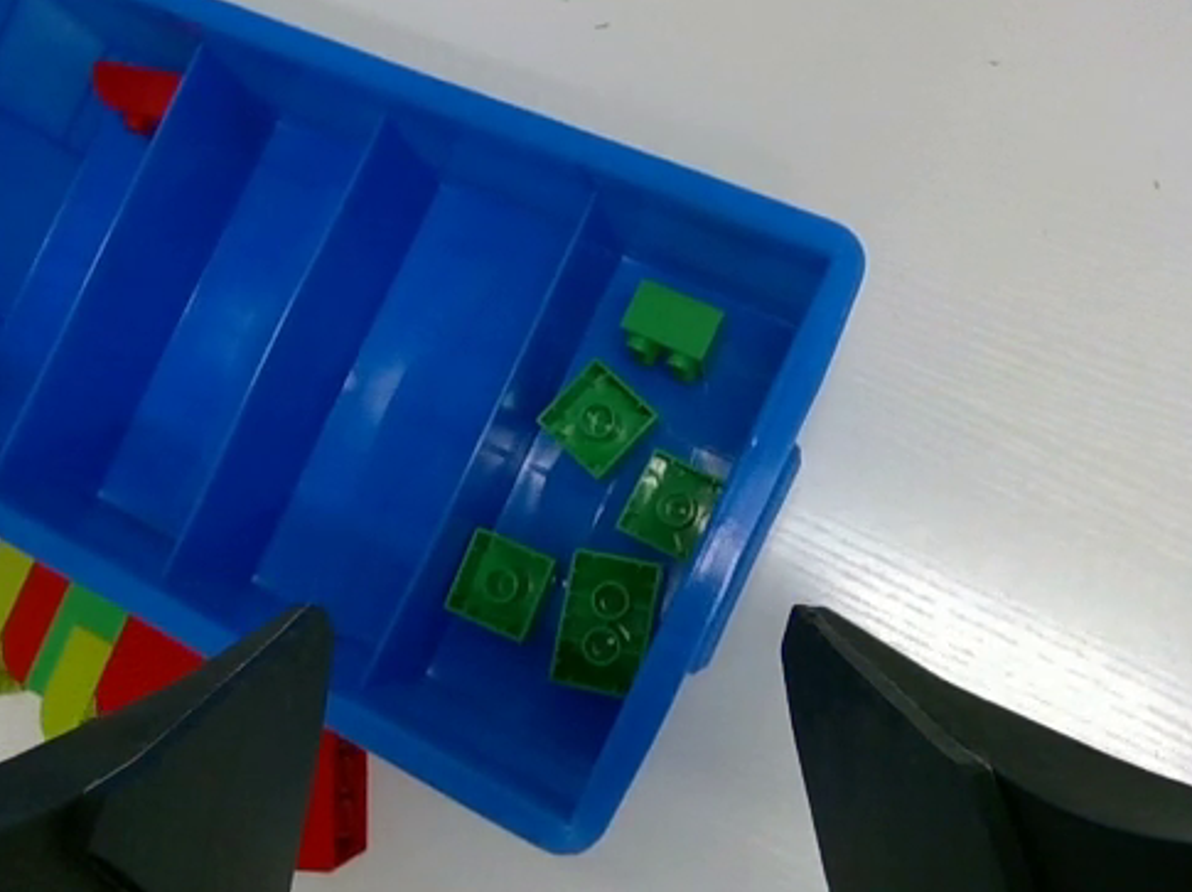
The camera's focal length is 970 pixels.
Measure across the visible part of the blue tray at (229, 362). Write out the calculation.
True size ≈ 19.3 cm
Edges: (175, 634), (443, 84)
Apparent size = √((443 - 175)² + (634 - 84)²) = 612 px
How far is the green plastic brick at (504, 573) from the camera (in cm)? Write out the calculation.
True size ≈ 3.2 cm
Edges: (483, 625), (518, 543)
Apparent size = √((518 - 483)² + (625 - 543)²) = 89 px
Distance from the camera = focal length × true size / apparent size = 970 × 3.2 / 89 = 34.9 cm
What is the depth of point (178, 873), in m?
0.089
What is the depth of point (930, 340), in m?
0.349
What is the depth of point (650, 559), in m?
0.349
